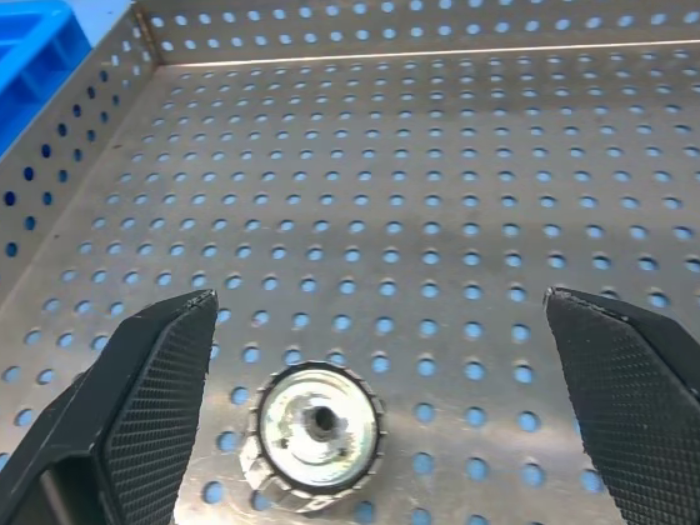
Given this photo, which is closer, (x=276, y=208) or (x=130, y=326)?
(x=130, y=326)

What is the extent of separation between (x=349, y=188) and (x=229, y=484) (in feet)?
0.485

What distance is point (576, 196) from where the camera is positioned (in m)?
0.235

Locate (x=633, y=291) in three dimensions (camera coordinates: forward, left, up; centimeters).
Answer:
(20.1, -11.2, -1.2)

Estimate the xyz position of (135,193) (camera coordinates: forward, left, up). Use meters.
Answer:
(0.263, 0.118, 0.038)

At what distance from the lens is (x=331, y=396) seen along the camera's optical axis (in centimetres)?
17.1

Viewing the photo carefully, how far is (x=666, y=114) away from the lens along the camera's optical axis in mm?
263

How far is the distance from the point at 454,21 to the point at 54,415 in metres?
0.305

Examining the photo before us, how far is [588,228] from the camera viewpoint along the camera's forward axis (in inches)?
8.80

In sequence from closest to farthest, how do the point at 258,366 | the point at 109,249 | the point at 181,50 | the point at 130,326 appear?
the point at 130,326
the point at 258,366
the point at 109,249
the point at 181,50

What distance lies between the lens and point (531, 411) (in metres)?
0.173

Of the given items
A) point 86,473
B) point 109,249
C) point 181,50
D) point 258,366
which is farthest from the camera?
point 181,50

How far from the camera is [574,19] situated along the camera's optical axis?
286 millimetres

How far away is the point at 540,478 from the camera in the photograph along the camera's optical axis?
0.160 metres

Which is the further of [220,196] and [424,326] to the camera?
[220,196]

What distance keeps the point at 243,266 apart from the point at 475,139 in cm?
14.0

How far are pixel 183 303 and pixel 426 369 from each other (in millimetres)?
122

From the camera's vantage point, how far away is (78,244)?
243mm

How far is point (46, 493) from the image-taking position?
54 millimetres

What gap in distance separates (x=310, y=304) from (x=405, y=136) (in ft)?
0.385

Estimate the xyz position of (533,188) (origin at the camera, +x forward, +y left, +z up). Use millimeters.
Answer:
(241, -88, 36)

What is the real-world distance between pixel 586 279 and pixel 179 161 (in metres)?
0.216
